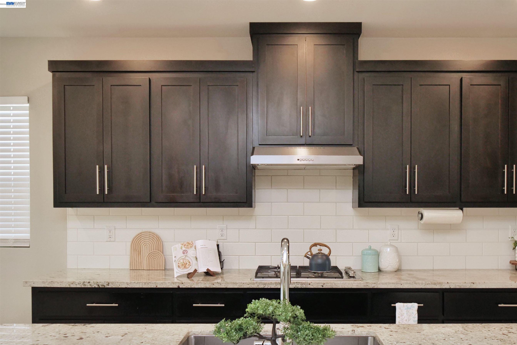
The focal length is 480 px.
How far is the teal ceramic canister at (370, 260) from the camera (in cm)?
364.6
